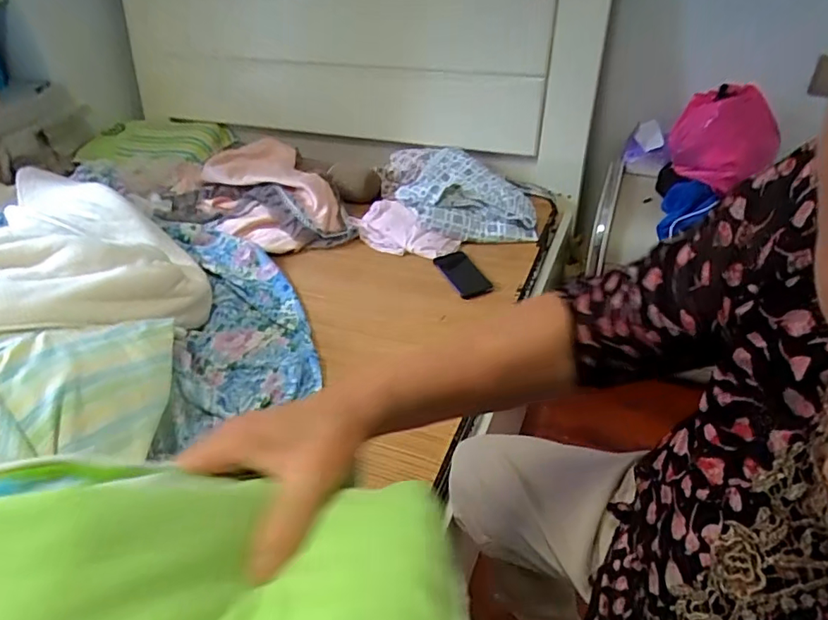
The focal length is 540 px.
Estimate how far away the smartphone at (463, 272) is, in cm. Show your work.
Opposite edges: (447, 254), (481, 295)
Physical size across the view ~ 11.5 cm
Apparent size = sqrt((481 - 447)**2 + (295 - 254)**2) = 53 px
Depth = focal length * physical size / apparent size = 540 * 11.5 / 53 = 117.2 cm
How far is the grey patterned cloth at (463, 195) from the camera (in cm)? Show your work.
Opposite edges: (393, 198), (530, 198)
Physical size across the view ~ 33.5 cm
Apparent size = 530 - 393 = 137 px
Depth = focal length * physical size / apparent size = 540 * 33.5 / 137 = 132.0 cm
